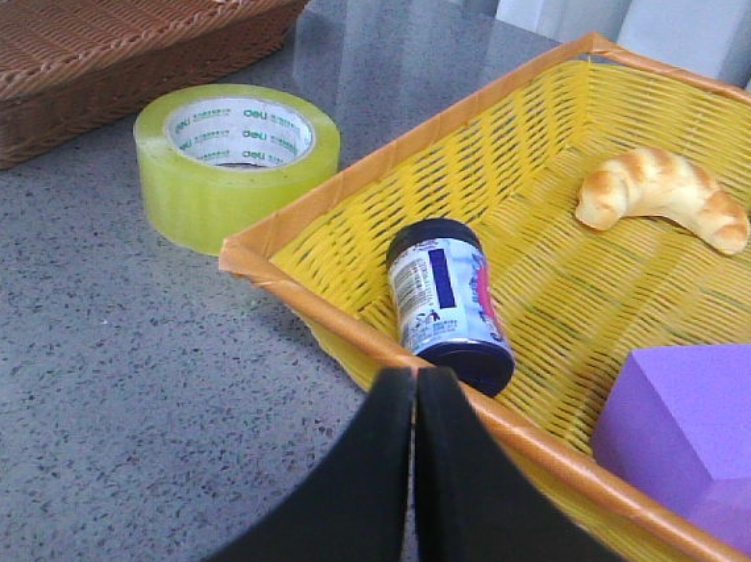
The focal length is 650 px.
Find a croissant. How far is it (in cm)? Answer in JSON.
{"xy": [648, 180], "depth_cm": 41.9}
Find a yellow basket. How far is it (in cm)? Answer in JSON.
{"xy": [500, 163], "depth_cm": 40.9}
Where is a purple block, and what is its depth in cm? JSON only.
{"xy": [706, 427], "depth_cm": 23.1}
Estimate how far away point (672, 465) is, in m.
0.23
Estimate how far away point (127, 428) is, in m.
0.27
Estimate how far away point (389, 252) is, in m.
0.31
